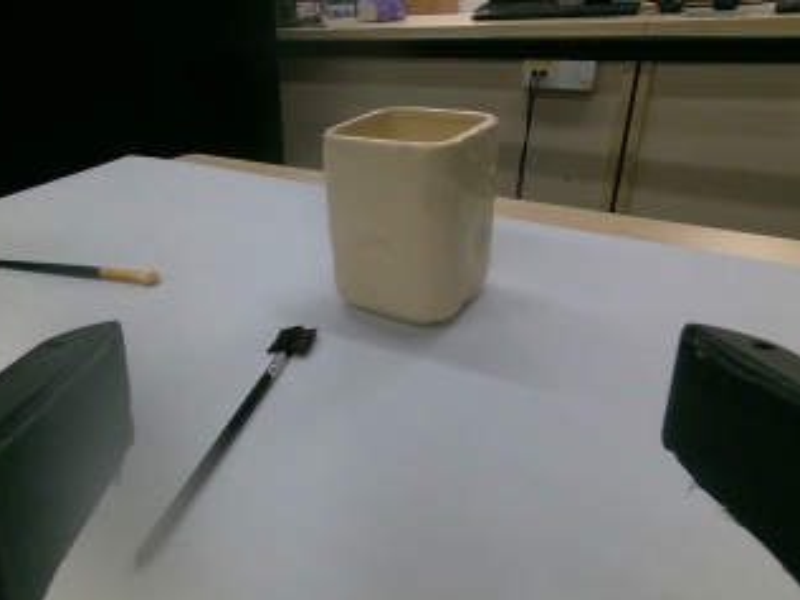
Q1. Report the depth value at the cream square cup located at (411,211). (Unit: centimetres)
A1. 28.8cm

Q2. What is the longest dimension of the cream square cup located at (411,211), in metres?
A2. 0.138m

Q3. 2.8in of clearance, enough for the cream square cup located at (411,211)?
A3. nope

